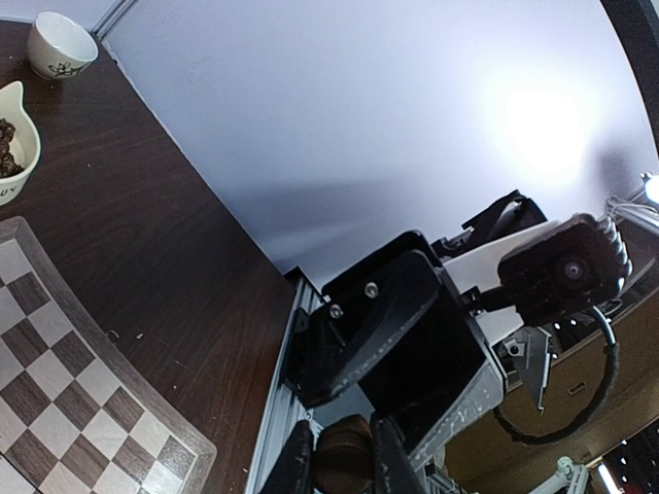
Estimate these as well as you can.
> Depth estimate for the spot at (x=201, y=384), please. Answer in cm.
34.9cm
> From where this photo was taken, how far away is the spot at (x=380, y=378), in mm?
173mm
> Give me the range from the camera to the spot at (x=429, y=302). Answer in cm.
14.0cm
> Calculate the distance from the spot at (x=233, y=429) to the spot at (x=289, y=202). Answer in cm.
45.9cm
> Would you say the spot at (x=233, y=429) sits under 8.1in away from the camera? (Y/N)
N
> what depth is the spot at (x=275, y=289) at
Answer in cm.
63.1cm
